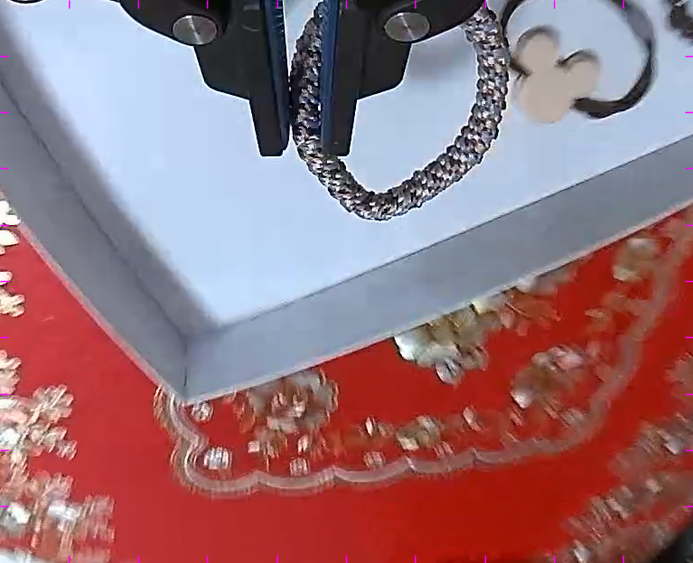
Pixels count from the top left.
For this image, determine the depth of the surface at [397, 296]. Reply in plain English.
In camera coordinates, the surface at [397, 296] has a depth of 220 mm.
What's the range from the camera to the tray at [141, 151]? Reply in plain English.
The tray at [141, 151] sits 181 mm from the camera.
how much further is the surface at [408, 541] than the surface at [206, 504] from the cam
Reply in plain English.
The depth offset of the surface at [408, 541] relative to the surface at [206, 504] is 82 mm.
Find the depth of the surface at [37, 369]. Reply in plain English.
The z-distance from the camera to the surface at [37, 369] is 233 mm.
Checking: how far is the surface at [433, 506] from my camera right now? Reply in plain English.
The surface at [433, 506] sits 374 mm from the camera.
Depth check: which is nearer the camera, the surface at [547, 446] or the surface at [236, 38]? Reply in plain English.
For the surface at [547, 446] versus the surface at [236, 38], closer to the camera is the surface at [236, 38].
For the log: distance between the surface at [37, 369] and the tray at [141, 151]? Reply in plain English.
The 3D distance between the surface at [37, 369] and the tray at [141, 151] comes to 126 mm.
